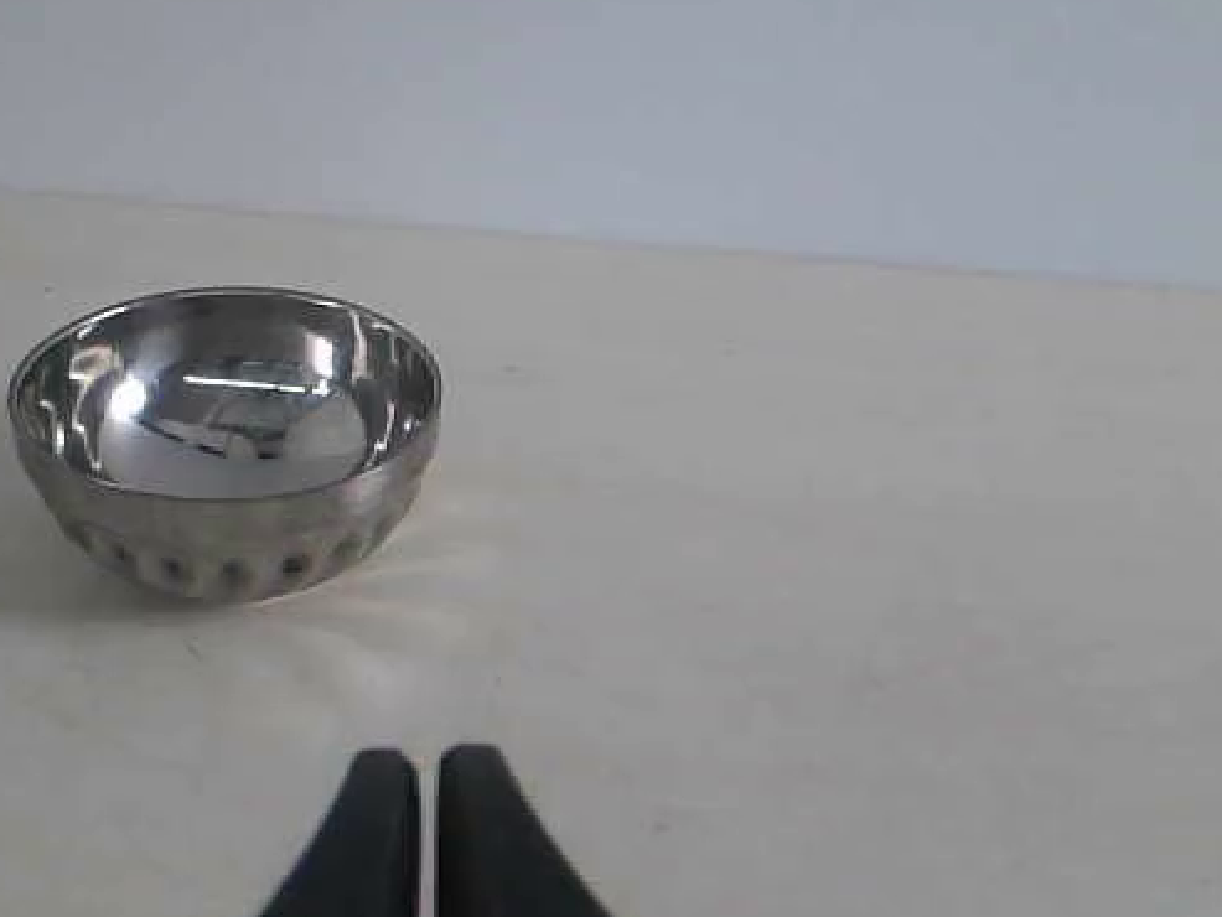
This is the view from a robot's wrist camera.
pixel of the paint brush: no paint brush in this image
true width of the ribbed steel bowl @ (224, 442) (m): 0.126
